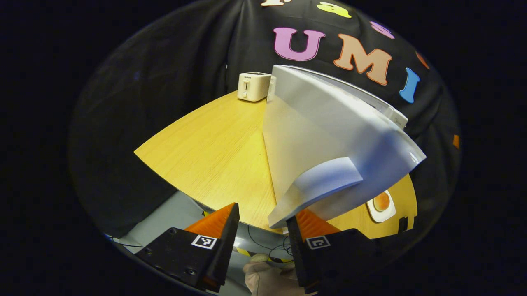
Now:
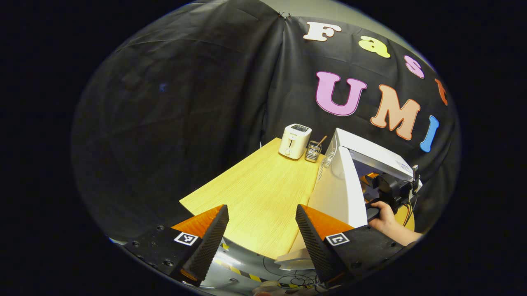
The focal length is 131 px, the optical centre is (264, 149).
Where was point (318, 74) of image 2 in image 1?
[275, 29]
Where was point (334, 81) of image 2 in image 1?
[291, 33]
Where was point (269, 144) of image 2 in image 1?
[230, 94]
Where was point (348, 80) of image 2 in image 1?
[305, 31]
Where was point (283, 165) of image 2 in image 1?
[237, 109]
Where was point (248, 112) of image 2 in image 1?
[208, 71]
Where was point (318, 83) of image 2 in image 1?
[275, 36]
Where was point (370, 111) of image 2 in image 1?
[332, 55]
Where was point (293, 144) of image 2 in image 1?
[249, 87]
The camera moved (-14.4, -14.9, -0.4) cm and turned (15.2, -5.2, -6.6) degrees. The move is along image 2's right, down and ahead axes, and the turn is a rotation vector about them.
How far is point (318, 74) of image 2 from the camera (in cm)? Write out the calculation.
Same point in image 1: (275, 29)
Lens distortion: too large to triangulate
Estimated depth ~ 69.2 cm
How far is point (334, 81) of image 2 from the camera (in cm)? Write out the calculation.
Same point in image 1: (291, 33)
Lens distortion: too large to triangulate
Estimated depth ~ 65.6 cm
